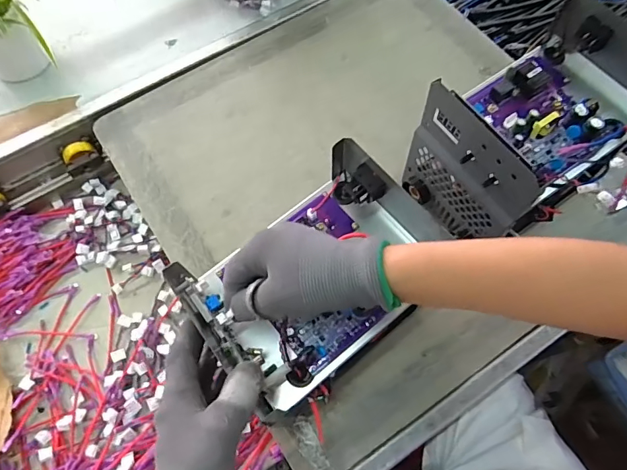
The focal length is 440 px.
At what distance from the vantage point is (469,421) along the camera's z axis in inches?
23.52

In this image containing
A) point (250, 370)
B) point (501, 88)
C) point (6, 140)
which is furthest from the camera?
point (6, 140)

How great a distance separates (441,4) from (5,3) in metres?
0.651

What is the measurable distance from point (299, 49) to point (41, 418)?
2.115 feet

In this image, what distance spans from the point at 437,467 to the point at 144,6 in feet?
2.904

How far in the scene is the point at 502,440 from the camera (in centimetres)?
55.9

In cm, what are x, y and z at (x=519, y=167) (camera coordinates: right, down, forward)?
(18.2, -5.9, 38.6)

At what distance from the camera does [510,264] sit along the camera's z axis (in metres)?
0.287

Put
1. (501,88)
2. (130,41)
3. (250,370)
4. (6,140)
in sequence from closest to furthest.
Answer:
1. (250,370)
2. (501,88)
3. (6,140)
4. (130,41)

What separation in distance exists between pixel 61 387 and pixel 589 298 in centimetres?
61.9

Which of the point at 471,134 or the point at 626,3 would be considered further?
the point at 626,3

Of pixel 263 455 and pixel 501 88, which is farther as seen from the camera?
pixel 263 455

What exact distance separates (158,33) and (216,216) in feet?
1.187

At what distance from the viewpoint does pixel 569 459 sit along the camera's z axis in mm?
569

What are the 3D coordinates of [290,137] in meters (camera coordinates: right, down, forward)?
(-0.033, -0.140, 0.639)

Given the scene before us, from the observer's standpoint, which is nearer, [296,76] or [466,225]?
[466,225]

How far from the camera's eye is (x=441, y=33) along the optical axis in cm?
72.4

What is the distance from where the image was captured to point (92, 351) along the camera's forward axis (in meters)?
0.607

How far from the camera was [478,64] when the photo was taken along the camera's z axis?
2.251ft

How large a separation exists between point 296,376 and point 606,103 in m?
0.455

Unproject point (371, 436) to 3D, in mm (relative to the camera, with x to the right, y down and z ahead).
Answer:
(65, 223, 479)

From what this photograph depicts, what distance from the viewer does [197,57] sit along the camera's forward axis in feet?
2.321

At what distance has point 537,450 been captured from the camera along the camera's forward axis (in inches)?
21.63
